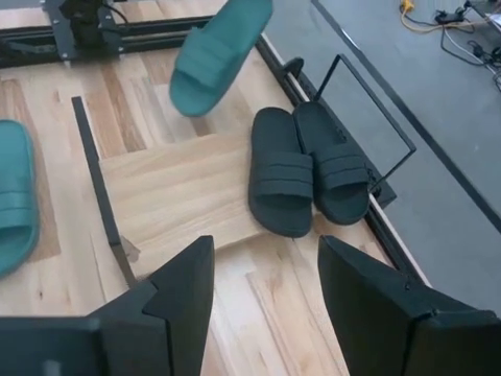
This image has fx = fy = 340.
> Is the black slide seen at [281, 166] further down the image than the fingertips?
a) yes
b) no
b
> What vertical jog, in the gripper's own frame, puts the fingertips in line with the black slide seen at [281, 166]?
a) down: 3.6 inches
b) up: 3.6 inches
a
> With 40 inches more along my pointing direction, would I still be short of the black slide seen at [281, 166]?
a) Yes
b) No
b
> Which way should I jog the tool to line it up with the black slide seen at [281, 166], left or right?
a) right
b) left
a
